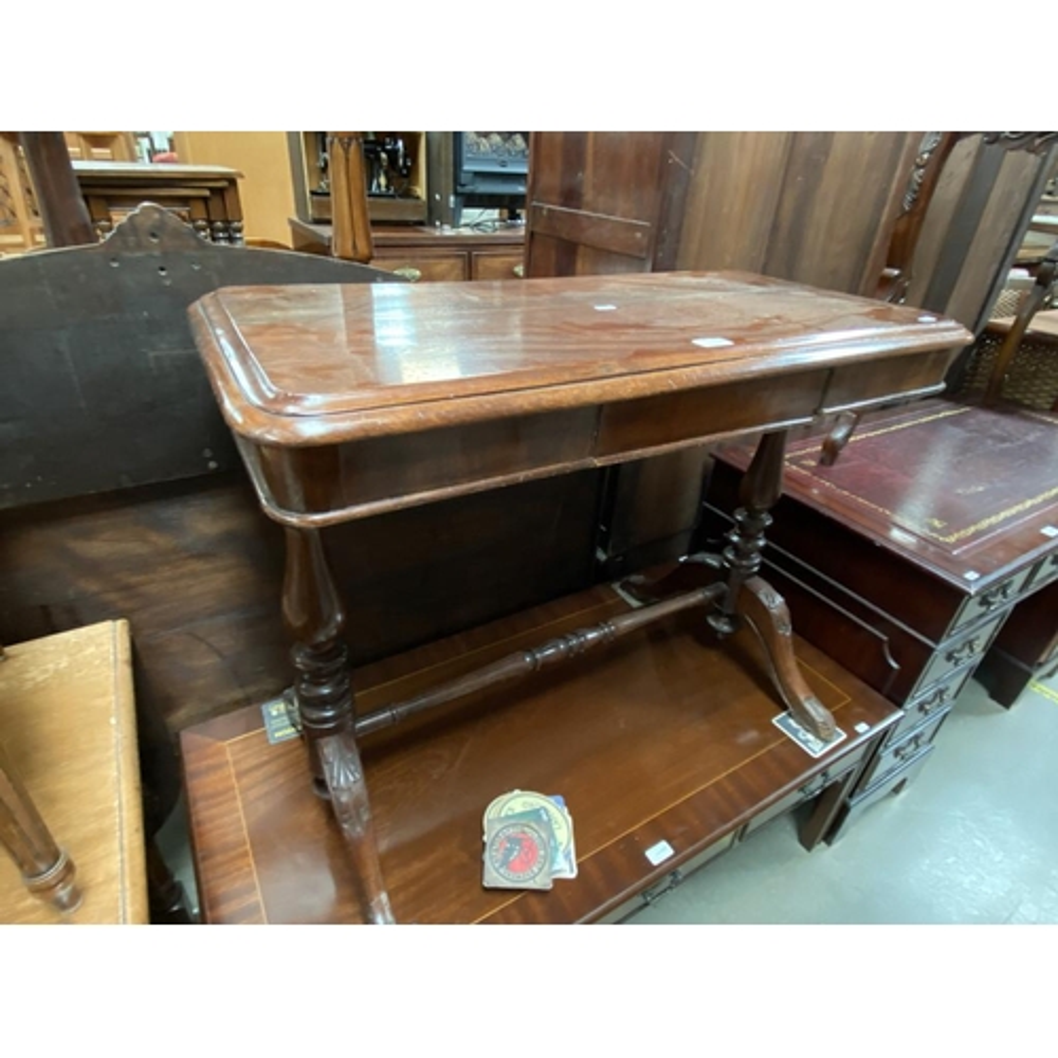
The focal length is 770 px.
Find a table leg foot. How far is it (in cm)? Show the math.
Position in the image: (356, 822)
Opposite edges: (333, 735), (381, 923)
Size in the image = √((381 − 333)² + (923 − 735)²) = 194 px
True size ≈ 28.1 cm
Distance from the camera = focal length × true size / size in the image = 770 × 28.1 / 194 = 111.5 cm
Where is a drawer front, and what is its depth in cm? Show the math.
Position in the image: (959, 652)
Opposite edges: (913, 690), (1008, 612)
Size in the image = √((1008 − 913)² + (690 − 612)²) = 123 px
True size ≈ 23.8 cm
Distance from the camera = focal length × true size / size in the image = 770 × 23.8 / 123 = 149.0 cm
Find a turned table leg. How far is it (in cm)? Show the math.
Position in the image: (331, 707)
Opposite edges: (297, 530), (373, 919)
Size in the image = √((373 − 297)² + (919 − 530)²) = 396 px
True size ≈ 56.2 cm
Distance from the camera = focal length × true size / size in the image = 770 × 56.2 / 396 = 109.3 cm
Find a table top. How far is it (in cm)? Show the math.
Position in the image: (521, 343)
Opposite edges: (210, 369), (965, 331)
Size in the image = √((965 − 210)² + (369 − 331)²) = 756 px
True size ≈ 89.9 cm
Distance from the camera = focal length × true size / size in the image = 770 × 89.9 / 756 = 91.6 cm
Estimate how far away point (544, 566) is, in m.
1.72
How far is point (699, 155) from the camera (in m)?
1.48
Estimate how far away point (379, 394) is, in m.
0.74
